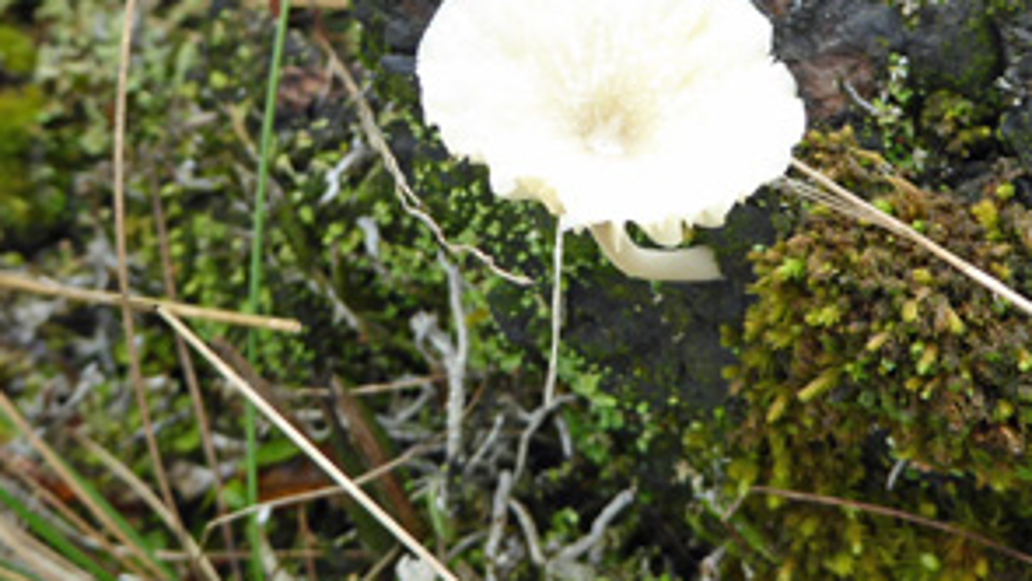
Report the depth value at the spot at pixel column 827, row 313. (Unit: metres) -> 0.079 m
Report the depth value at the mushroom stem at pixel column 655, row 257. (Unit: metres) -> 0.084 m
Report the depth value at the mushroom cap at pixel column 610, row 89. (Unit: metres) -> 0.084 m
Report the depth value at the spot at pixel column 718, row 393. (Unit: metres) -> 0.088 m
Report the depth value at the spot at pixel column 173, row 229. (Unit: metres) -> 0.115 m
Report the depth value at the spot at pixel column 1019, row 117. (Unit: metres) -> 0.083 m
